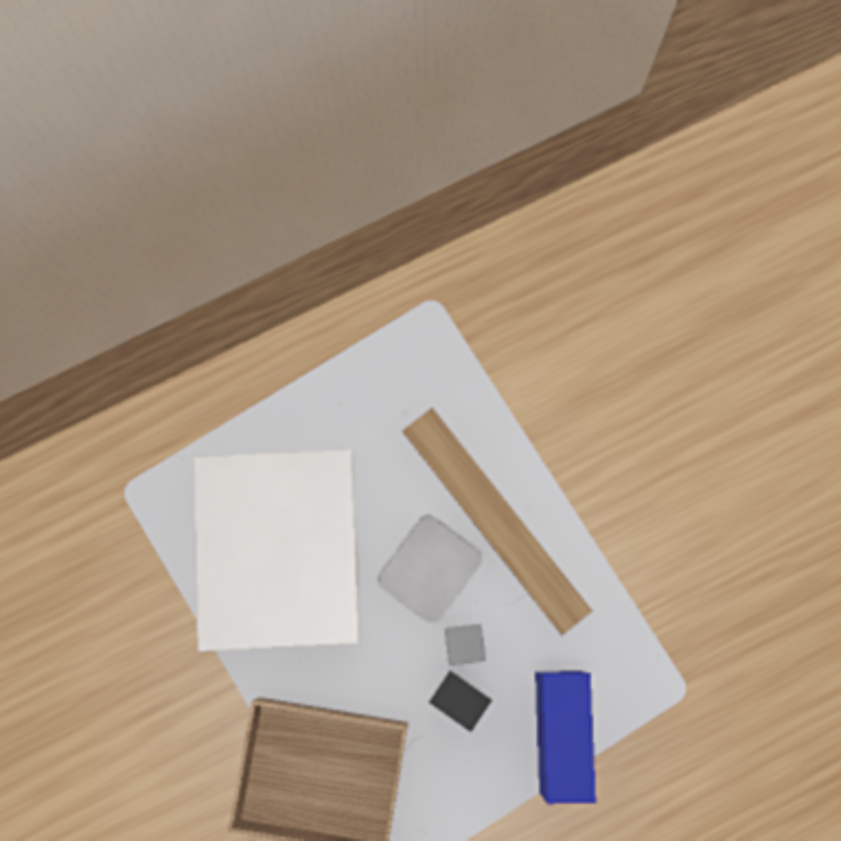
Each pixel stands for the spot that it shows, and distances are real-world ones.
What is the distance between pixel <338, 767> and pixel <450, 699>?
about 10.0 centimetres
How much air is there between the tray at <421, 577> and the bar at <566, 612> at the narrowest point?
about 0.9 centimetres
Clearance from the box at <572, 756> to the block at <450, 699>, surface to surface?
about 3.3 centimetres
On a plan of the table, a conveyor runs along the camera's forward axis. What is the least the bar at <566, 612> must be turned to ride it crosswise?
about 52 degrees
